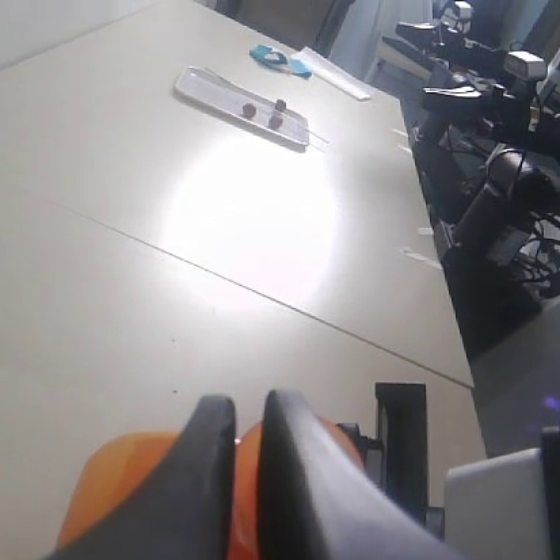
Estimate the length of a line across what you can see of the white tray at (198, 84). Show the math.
Physical size ~ 28.9 cm
Opposite edges: (179, 76), (308, 136)
Size in pixels = sqrt((308 - 179)**2 + (136 - 76)**2) = 142 px
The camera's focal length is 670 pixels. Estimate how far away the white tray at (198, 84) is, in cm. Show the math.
Depth = focal length * physical size / size in pixels = 670 * 28.9 / 142 = 136.4 cm
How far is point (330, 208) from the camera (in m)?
1.133
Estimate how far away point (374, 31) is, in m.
2.941
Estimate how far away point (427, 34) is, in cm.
172.4
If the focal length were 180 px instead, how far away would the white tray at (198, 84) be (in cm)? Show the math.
Depth = focal length * physical size / size in pixels = 180 * 28.9 / 142 = 36.6 cm
